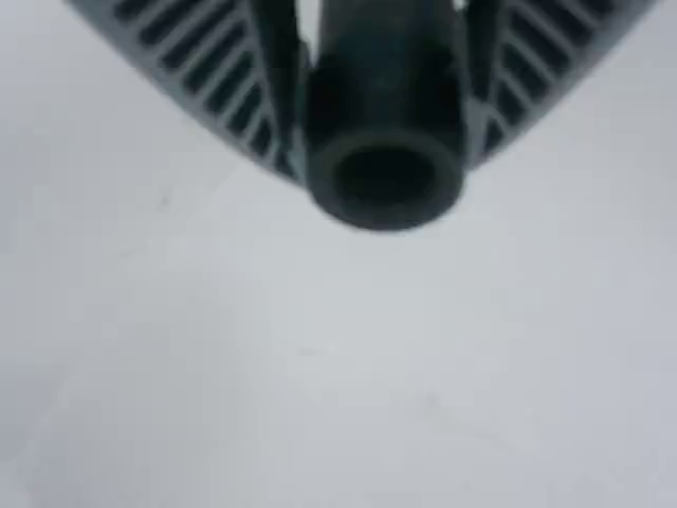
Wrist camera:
How far from the camera would you say the spot at pixel (403, 392) is? Answer in a sentence.
It's roughly 22.0 cm from the lens.
Tell me how far into the scene the spot at pixel (663, 230) sits, measured from the camera. Tell me briefly.
16.5 cm, roughly.
So which is further, the spot at pixel (438, 357) or the spot at pixel (88, 152)? Answer in a sentence.
The spot at pixel (438, 357) is farther.
depth from camera for the spot at pixel (369, 296)
Tell me briefly.
About 19.3 cm from the camera.
If I'm looking through this camera, how far away is the spot at pixel (56, 284)? Answer in a sentence.
That's 20.4 cm.
From the camera's point of view, is the spot at pixel (290, 283) more than 40 cm away?
no
